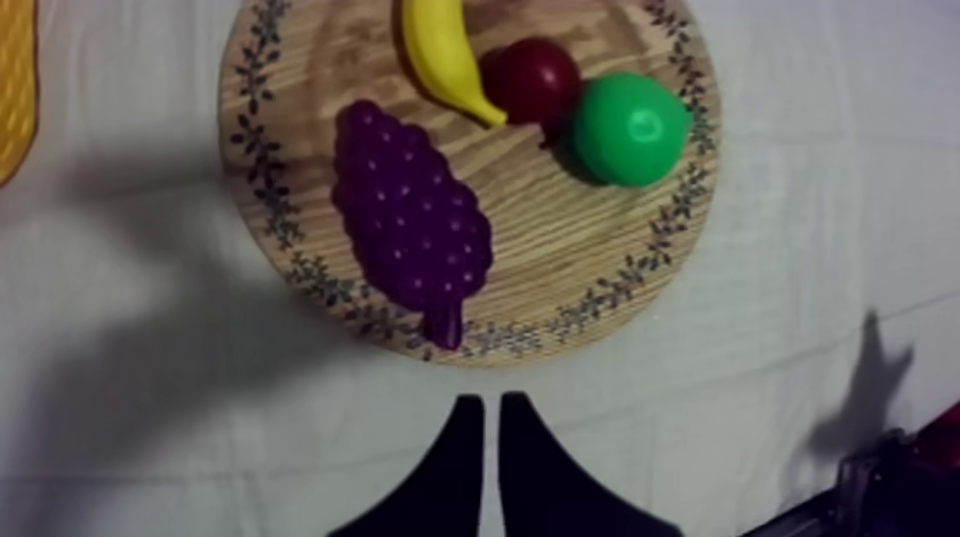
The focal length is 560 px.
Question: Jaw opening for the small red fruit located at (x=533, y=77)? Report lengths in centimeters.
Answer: 5.6 cm, roughly.

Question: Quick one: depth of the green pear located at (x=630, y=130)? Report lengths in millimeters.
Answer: Roughly 297 mm from the viewpoint.

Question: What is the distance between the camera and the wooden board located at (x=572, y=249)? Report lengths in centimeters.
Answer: Roughly 34.9 cm.

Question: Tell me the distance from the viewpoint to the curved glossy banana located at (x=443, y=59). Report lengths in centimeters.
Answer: It's 29.8 cm away.

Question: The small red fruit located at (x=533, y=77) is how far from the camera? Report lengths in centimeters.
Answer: It's about 29.3 cm away.

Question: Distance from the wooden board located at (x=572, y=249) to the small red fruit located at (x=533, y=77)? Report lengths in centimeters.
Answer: roughly 11.3 cm

